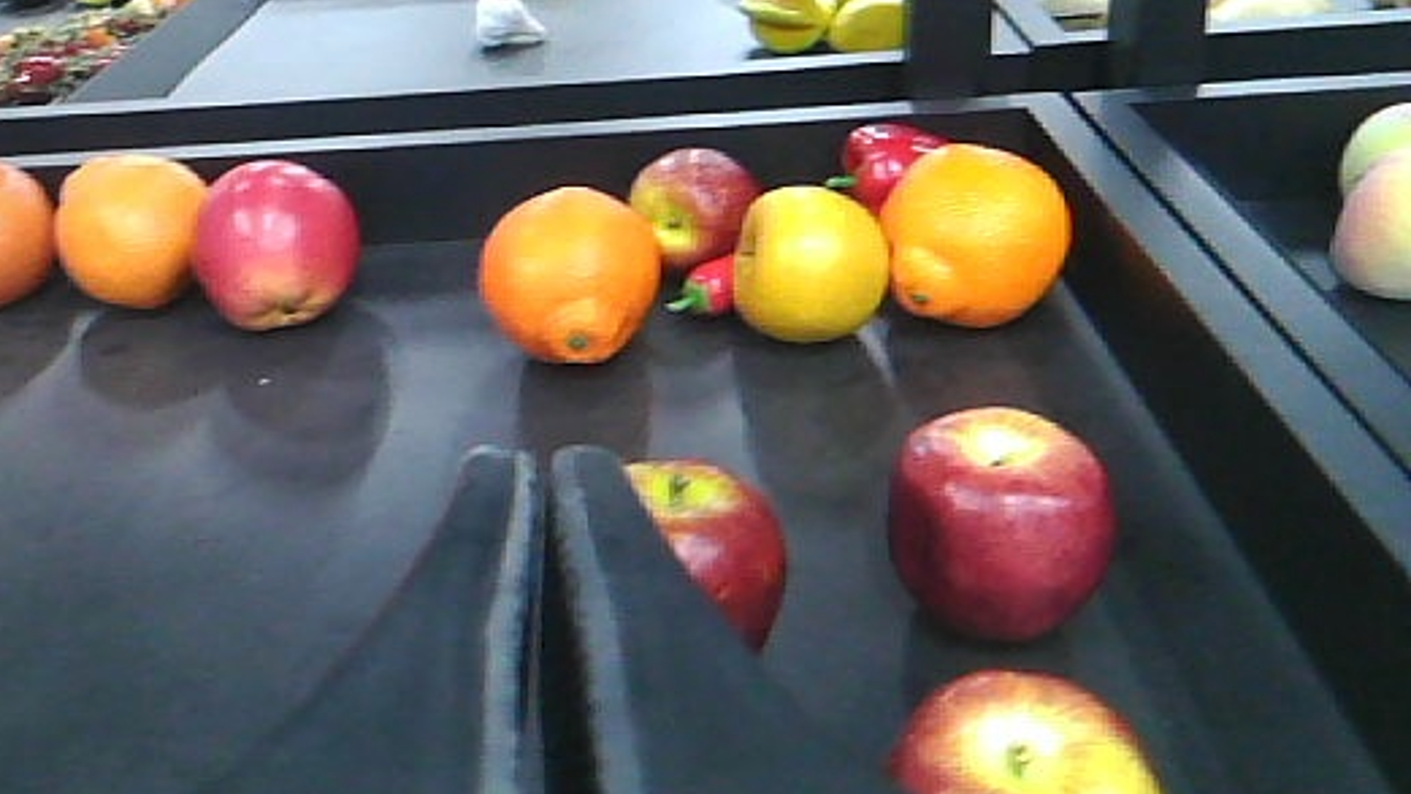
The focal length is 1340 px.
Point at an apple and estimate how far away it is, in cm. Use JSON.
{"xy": [997, 499], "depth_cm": 46.8}
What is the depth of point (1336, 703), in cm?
45.4
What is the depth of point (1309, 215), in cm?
80.6
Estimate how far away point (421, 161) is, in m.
0.874
